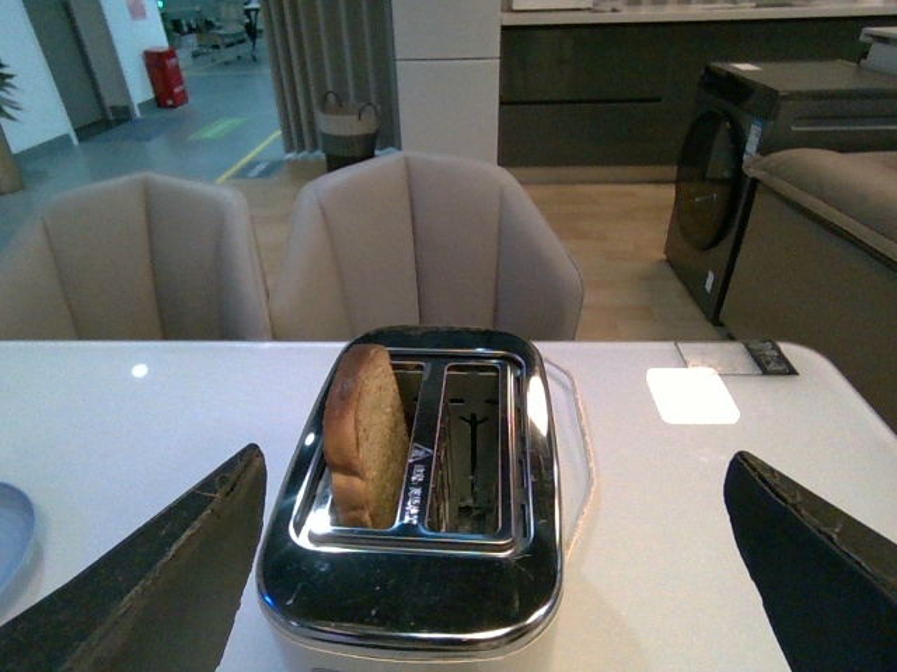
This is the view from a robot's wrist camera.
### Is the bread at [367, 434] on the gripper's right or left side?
Left

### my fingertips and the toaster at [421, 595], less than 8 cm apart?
No

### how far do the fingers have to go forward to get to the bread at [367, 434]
16.6 cm

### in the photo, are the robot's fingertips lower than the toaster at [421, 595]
No

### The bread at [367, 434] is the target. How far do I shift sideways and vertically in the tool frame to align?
Left 5.3 cm, down 12.9 cm

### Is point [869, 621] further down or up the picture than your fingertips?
Down

